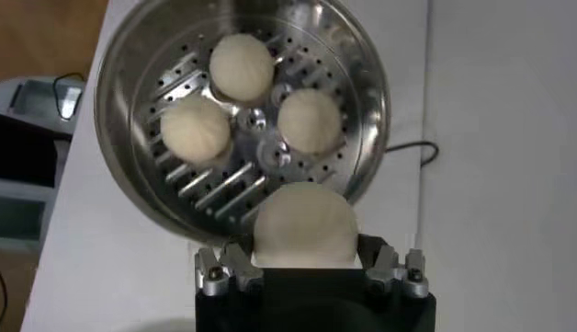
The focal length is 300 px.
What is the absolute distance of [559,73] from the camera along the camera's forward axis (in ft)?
1.997

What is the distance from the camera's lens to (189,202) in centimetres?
35.2

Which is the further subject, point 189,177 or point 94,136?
point 94,136

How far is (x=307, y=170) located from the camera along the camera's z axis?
373mm

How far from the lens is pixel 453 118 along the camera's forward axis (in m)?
0.564

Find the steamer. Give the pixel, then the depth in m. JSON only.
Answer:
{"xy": [132, 137], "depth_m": 0.350}

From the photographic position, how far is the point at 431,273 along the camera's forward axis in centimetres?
50.8

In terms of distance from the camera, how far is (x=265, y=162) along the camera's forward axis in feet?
1.213

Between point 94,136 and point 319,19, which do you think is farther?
point 94,136

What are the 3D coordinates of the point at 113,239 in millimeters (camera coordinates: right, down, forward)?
(-274, 115, 469)

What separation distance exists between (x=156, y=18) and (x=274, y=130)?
18.0cm

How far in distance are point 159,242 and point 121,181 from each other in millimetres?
229

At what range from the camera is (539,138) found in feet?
1.896

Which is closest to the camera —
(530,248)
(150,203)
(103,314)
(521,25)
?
(150,203)

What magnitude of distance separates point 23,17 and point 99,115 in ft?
4.736

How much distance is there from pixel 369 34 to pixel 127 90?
0.451 meters

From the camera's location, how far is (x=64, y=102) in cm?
104.3

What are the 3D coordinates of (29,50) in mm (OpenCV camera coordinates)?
(-1055, -472, 1232)
